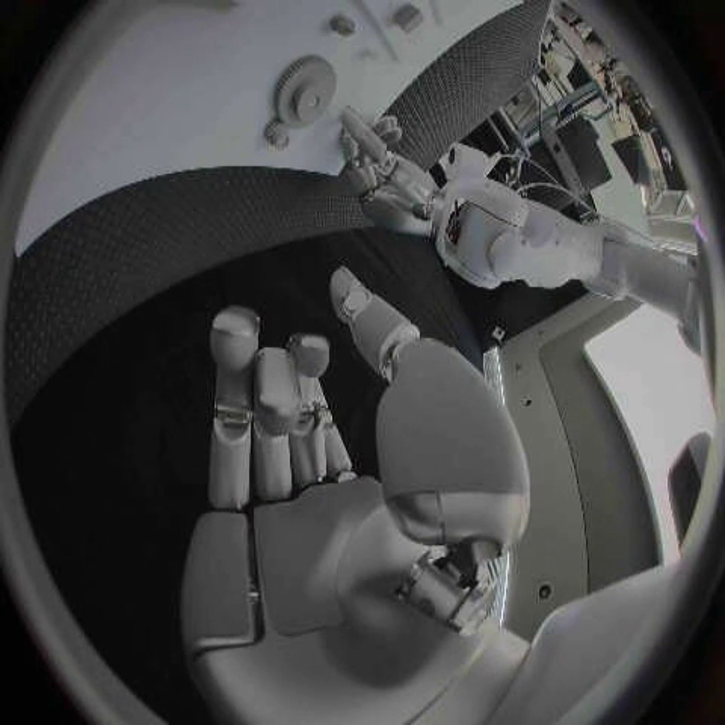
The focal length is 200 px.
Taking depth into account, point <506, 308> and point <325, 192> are 335.3 cm apart.
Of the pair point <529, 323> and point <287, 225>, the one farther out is point <529, 323>.
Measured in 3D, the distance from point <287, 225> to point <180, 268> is 18.8 cm.
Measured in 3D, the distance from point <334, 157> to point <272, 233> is 13.9 cm.
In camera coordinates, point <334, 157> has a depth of 23.6 cm.
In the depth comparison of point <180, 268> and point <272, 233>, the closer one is point <180, 268>.
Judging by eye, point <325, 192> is 30.6 cm from the camera.
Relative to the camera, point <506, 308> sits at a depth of 262.5 cm.
